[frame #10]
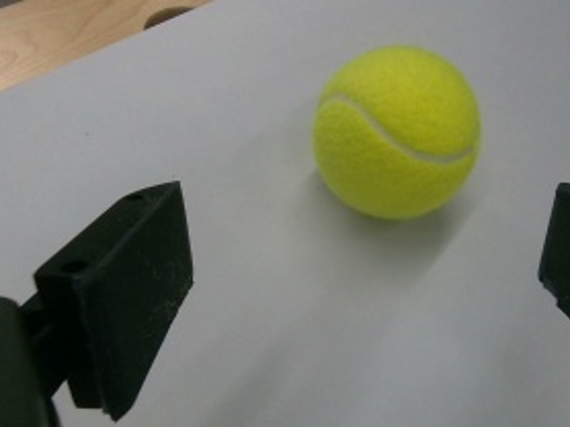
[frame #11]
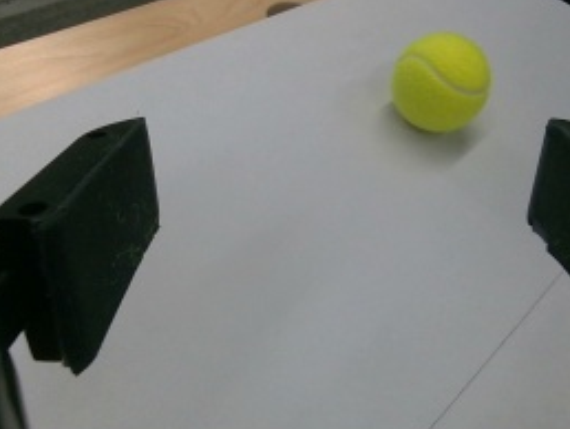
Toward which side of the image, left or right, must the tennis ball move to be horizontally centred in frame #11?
Left.
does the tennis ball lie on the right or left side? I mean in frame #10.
Right.
